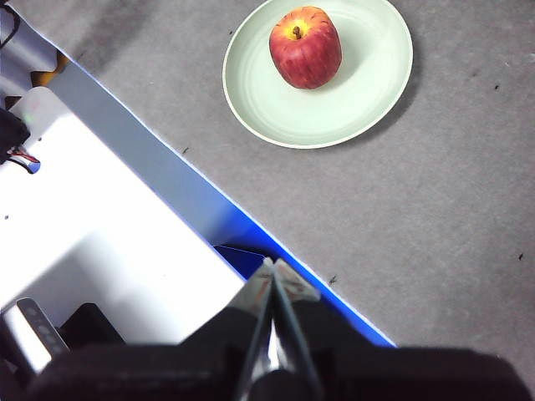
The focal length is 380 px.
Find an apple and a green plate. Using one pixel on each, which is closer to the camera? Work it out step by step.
Apple: pixel (305, 49), depth ≈ 35.9 cm
Green plate: pixel (290, 117), depth ≈ 41.4 cm
Compare the depths: 35.9 < 41.4
Closer: apple
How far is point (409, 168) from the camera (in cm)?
37.1
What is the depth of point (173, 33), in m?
0.486
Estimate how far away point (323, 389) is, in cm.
6.7
